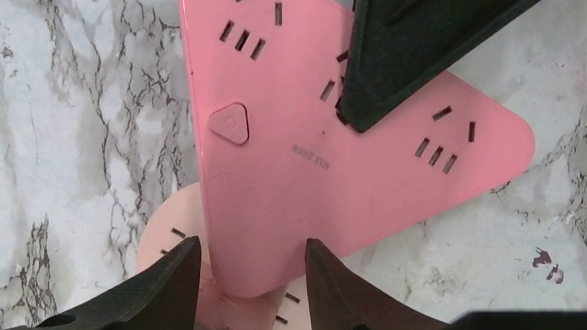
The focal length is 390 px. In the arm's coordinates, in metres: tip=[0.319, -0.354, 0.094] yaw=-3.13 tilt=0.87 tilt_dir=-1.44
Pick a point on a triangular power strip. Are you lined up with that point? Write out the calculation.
Triangular power strip: at (290, 177)
Spot straight below the gripper: (258, 242)
Offset right in the picture ≈ 0.013 m
Offset up in the picture ≈ 0.027 m
Picture right, in the arm's axes = (cos(yaw), sin(yaw)) = (cos(-3.13), sin(-3.13)) = (-1.000, -0.012)
Picture up, in the arm's axes = (-sin(yaw), cos(yaw)) = (0.012, -1.000)
Move = offset right * picture right + offset up * picture up = 0.013 * (-1.000, -0.012) + 0.027 * (0.012, -1.000) = (-0.013, -0.027) m
New position = tip + move = (0.319, -0.354) + (-0.013, -0.027) = (0.306, -0.381) m
Distance to move = sqrt((-0.013)^2 + (-0.027)^2) = 0.030 m
Lined up (within 0.02 m)? 0.030 >= 0.02, so no
